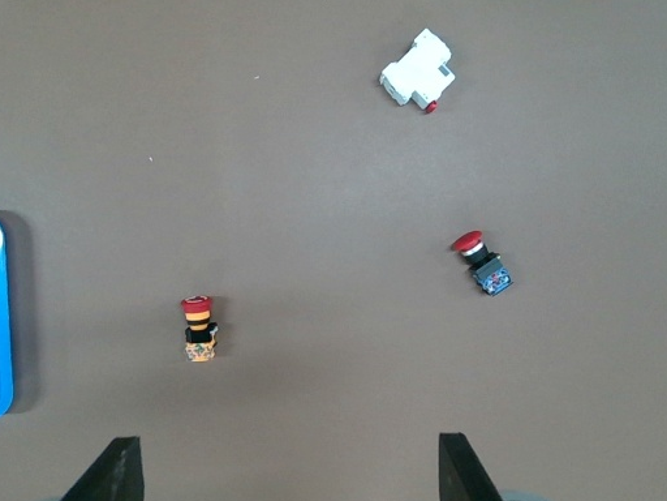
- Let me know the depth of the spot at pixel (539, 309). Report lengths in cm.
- roughly 65.0 centimeters
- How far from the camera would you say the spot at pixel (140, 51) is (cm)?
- roughly 62.4 centimeters
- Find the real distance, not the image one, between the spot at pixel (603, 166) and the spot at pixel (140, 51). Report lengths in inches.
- roughly 23.6 inches
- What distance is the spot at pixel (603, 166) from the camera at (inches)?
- roughly 25.2 inches
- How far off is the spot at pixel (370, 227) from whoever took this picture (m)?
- roughly 0.641 meters
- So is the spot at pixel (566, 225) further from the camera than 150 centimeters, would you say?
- no
